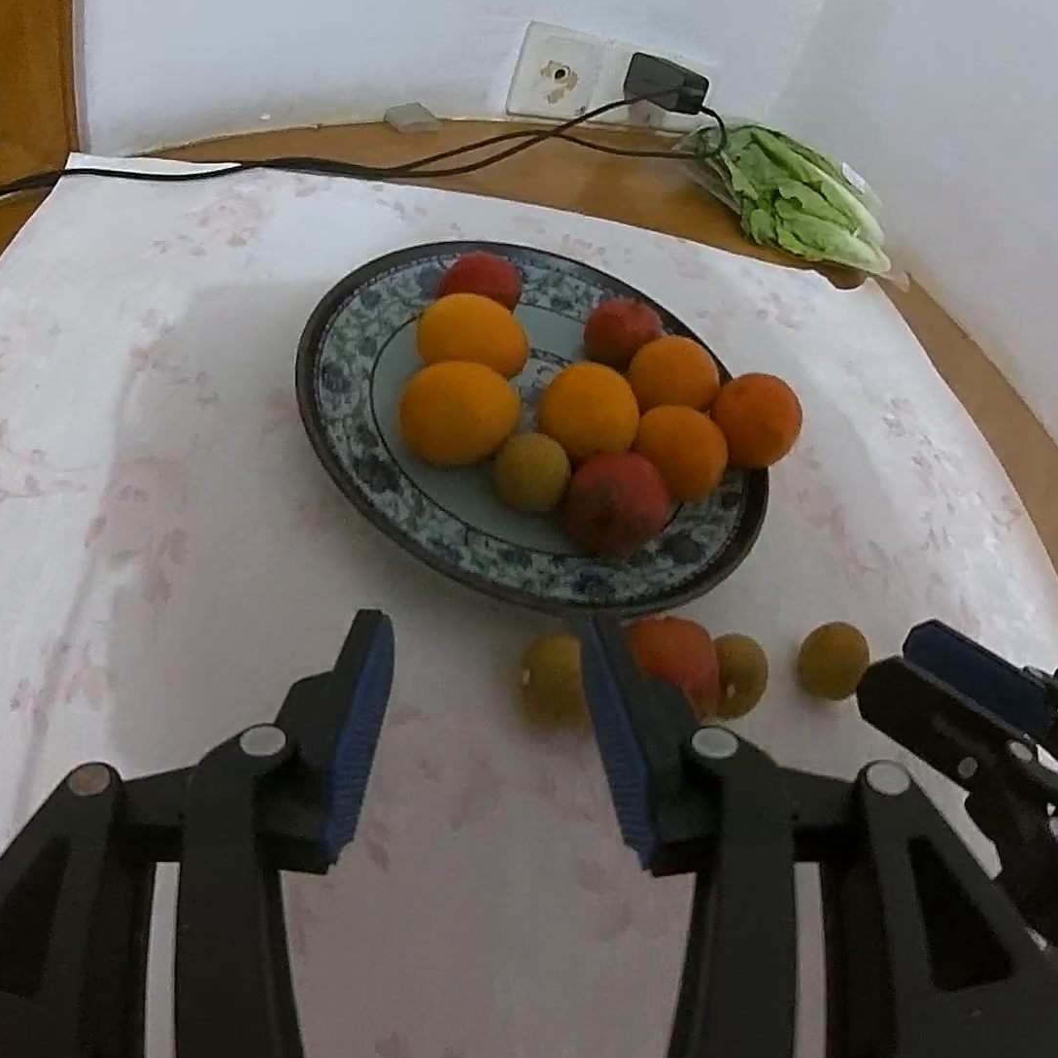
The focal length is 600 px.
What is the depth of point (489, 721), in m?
0.15
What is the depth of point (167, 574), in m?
0.15
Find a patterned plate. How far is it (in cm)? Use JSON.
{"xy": [358, 357], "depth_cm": 20.4}
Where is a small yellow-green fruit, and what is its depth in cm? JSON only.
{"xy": [834, 655], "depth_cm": 16.4}
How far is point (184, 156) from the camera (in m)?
0.30
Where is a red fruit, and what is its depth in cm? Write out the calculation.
Location: (488, 274)
Edges: (446, 271), (521, 285)
Apparent size = sqrt((521 - 446)**2 + (285 - 271)**2) = 76 px
Physical size ~ 2.9 cm
Distance from the camera = focal length * physical size / apparent size = 600 * 2.9 / 76 = 22.9 cm
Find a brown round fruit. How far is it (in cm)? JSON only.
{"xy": [623, 326], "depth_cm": 22.1}
